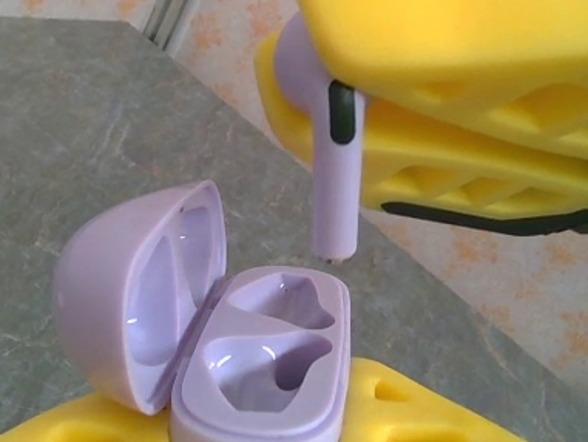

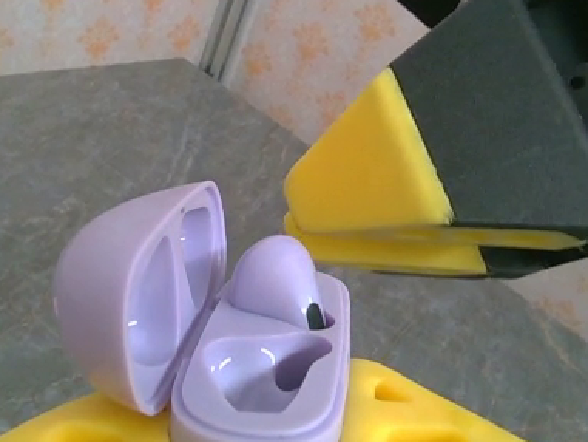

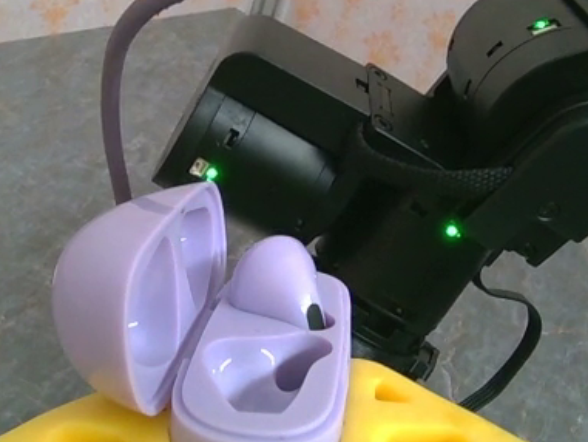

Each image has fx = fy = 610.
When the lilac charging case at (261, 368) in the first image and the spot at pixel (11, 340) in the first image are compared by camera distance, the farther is the spot at pixel (11, 340) in the first image.
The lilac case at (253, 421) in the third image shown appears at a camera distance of 7 centimetres.
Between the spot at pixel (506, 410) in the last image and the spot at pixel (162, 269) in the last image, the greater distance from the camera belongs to the spot at pixel (506, 410) in the last image.
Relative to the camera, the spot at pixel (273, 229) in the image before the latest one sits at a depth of 58 centimetres.
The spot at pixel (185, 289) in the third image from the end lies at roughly 9 centimetres from the camera.
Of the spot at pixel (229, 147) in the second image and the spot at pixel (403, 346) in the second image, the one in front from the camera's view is the spot at pixel (403, 346) in the second image.
